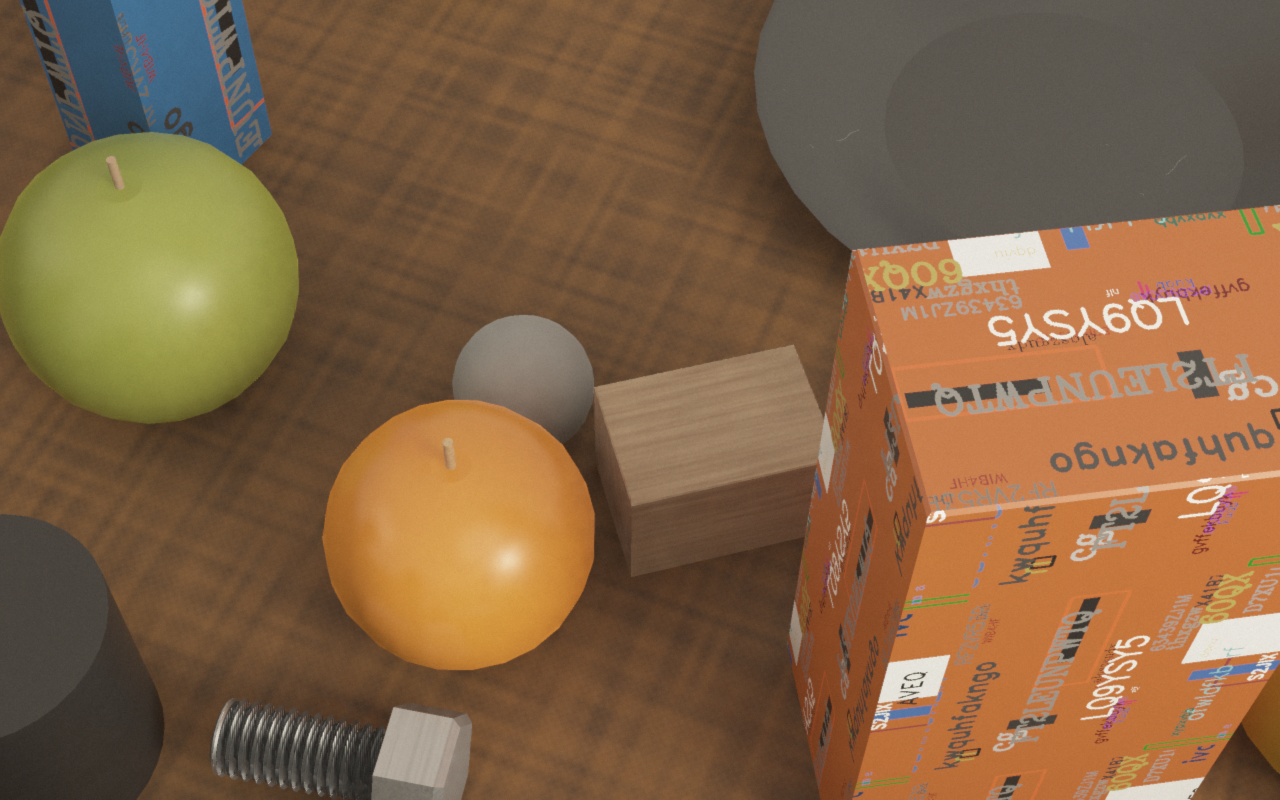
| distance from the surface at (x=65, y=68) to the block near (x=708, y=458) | 22.6 cm. |
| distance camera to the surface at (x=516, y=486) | 43.3 cm. |
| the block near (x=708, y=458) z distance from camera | 46.7 cm. |
